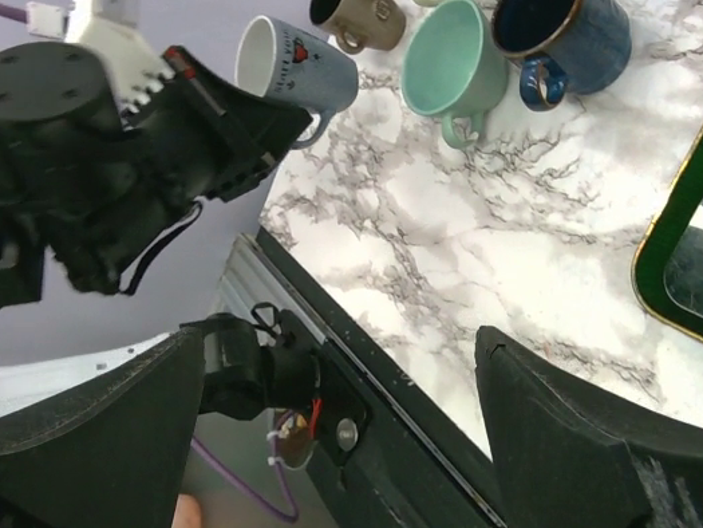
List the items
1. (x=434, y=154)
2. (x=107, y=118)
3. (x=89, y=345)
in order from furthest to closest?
1. (x=89, y=345)
2. (x=434, y=154)
3. (x=107, y=118)

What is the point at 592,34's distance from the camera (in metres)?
0.313

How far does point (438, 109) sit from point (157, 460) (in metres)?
0.346

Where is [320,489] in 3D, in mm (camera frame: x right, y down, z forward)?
(-31, 225, 520)

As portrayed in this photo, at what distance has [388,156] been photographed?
535 millimetres

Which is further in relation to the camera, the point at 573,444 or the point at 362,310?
the point at 362,310

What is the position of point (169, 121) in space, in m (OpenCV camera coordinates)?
(-0.112, -0.088, 0.325)

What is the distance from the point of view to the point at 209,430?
0.730m

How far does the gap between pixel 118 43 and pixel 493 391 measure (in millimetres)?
292

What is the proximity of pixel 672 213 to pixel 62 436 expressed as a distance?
1.043 ft

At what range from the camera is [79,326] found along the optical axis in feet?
2.358

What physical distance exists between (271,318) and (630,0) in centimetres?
47.5

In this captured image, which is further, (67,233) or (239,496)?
(239,496)

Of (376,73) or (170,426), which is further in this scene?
(376,73)

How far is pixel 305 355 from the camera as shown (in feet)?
1.782

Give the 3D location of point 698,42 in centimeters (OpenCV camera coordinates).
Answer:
(21.2, -13.6, 31.7)

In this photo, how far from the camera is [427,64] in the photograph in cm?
44.9

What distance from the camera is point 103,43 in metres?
0.301

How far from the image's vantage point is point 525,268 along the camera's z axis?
15.13 inches

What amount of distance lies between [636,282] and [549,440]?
24.8cm

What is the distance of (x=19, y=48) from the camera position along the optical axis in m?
0.242

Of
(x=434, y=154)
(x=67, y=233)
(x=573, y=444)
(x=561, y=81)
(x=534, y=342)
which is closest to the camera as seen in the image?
(x=573, y=444)

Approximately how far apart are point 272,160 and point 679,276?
0.847 ft
